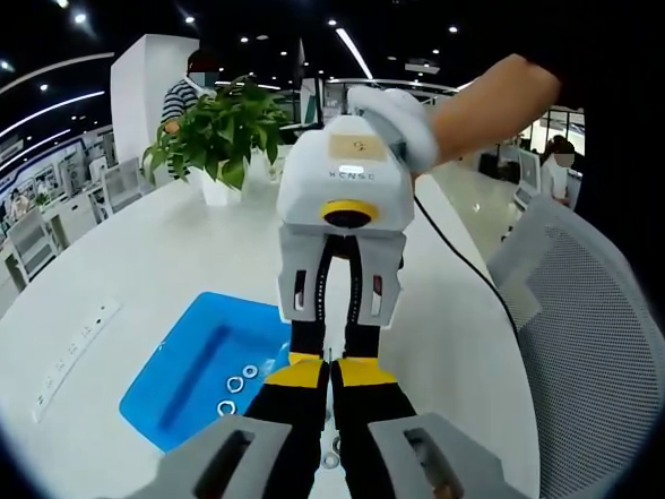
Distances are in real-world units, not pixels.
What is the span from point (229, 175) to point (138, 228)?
13.31 inches

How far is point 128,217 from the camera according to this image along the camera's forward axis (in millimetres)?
603

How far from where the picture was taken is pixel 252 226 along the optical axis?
487mm

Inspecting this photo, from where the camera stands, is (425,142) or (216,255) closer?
(425,142)

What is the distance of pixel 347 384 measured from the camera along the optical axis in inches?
3.22

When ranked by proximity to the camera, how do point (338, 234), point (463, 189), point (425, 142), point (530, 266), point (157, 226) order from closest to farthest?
point (425, 142) → point (338, 234) → point (530, 266) → point (157, 226) → point (463, 189)

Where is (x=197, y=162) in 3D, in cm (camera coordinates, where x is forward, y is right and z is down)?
(43.8, -29.5, -19.2)

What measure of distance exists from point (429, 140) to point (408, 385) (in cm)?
20.9

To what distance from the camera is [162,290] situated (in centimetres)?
31.0

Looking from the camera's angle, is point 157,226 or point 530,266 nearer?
point 530,266

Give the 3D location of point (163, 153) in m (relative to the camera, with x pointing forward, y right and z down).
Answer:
(0.415, -0.387, -0.223)

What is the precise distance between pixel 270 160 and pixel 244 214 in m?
0.164

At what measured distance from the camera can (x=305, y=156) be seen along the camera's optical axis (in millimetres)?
100

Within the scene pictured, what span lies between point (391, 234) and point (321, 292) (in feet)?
0.198

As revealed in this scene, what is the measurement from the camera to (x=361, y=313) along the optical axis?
0.151 meters

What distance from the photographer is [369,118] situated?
10.8 cm

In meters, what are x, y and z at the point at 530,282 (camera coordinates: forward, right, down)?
(0.266, 0.300, 0.048)

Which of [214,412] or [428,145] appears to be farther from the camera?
[214,412]

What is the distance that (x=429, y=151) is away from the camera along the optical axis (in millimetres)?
106

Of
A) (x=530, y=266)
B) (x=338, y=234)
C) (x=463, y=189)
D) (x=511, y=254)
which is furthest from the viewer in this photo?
(x=463, y=189)

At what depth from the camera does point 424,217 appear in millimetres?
517

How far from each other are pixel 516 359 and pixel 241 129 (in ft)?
2.101

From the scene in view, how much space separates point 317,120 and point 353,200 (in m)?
1.951
